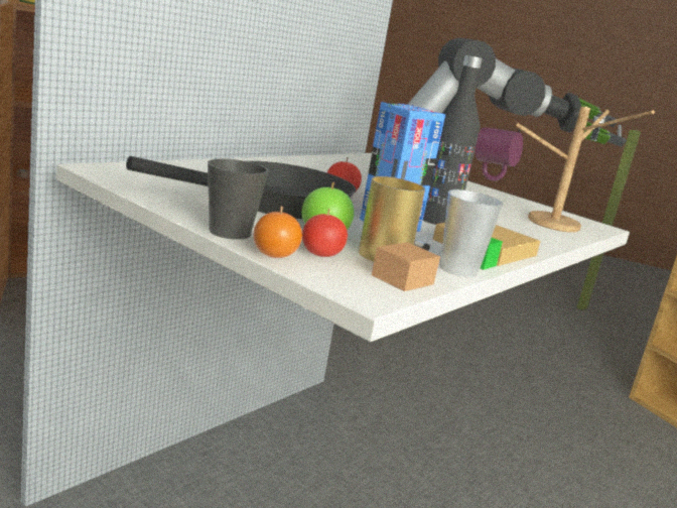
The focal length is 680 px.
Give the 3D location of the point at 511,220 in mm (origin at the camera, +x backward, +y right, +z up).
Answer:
(-1391, 354, 69)

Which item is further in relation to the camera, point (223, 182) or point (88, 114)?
point (88, 114)

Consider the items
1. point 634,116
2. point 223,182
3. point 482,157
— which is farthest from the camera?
point 482,157

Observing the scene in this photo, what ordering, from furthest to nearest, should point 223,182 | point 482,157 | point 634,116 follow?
point 482,157
point 634,116
point 223,182

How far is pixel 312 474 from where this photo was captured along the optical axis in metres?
1.715

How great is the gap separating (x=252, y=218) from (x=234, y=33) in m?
0.641

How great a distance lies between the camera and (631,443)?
210.7 centimetres

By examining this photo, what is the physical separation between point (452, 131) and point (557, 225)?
33.4cm

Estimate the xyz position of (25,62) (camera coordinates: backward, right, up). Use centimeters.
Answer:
(-257.2, -115.4, 70.5)

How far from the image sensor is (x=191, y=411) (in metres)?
1.752

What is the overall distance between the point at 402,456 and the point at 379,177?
3.524ft

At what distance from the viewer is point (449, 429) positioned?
2.015m

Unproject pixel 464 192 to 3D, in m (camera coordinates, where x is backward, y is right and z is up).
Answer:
(-1.016, 0.189, 0.092)

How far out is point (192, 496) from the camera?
61.83 inches

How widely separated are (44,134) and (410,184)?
666mm

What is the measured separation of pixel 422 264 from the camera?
2.954 feet

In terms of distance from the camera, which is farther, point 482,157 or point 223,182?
point 482,157

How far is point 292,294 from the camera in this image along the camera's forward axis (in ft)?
2.862

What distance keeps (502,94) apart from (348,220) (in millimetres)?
648

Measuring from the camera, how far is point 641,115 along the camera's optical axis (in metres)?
1.218

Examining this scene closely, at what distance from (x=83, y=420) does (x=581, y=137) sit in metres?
1.205

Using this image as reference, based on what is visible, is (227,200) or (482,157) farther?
(482,157)

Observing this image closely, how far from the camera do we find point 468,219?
3.134ft
